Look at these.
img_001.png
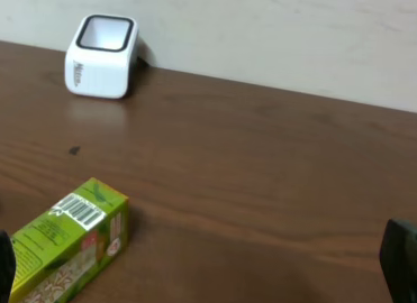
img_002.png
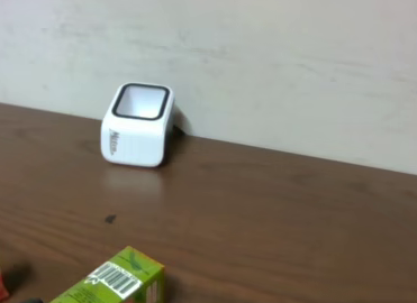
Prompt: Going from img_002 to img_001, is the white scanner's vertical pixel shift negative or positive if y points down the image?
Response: negative

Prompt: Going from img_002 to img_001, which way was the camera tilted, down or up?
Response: down

